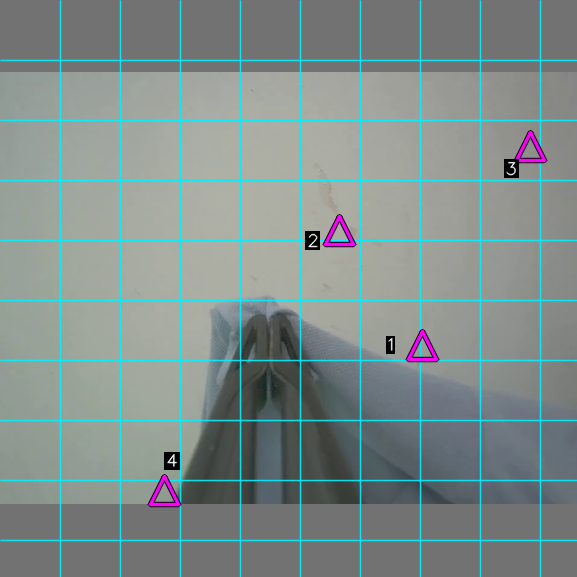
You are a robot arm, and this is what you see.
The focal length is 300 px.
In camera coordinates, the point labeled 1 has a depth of 20.1 inches.
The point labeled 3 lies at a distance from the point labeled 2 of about 15.4 inches.
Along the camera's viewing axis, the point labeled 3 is 21.0 inches out.
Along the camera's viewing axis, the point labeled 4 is 19.6 inches out.
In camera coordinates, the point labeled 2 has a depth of 20.2 inches.
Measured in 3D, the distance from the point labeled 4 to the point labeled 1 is 19.9 inches.
